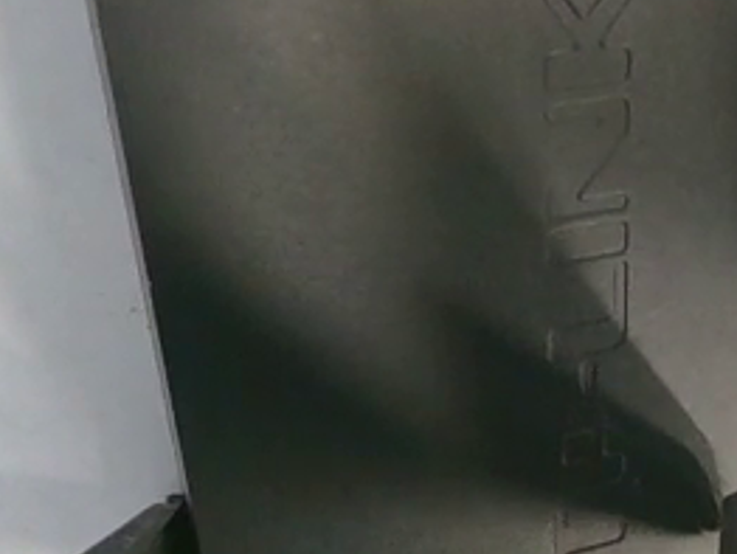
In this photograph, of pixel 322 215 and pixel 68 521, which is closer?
pixel 322 215

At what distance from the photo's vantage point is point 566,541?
0.143 metres

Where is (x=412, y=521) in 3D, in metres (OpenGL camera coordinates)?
(0.005, -0.030, -0.135)

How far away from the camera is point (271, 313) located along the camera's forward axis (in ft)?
0.395

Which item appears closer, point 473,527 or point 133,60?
point 133,60

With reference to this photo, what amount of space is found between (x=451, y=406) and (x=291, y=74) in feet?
0.142

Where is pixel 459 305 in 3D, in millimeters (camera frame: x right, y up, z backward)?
(11, -3, -126)

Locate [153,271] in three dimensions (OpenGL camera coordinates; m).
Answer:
(-0.022, 0.000, -0.115)

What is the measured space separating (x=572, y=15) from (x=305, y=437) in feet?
0.180

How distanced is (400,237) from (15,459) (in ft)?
0.192

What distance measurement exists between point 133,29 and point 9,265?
40 mm

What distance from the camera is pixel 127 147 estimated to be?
0.363 ft

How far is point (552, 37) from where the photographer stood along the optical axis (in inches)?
4.67

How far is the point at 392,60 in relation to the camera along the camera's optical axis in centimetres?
11.5

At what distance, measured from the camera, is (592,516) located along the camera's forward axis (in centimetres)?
14.2

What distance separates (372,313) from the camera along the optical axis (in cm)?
12.4

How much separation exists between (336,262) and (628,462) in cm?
5.0

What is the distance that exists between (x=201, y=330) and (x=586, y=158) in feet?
0.153

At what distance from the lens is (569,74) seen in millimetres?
121

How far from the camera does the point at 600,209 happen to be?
12.7cm

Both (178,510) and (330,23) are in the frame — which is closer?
(330,23)
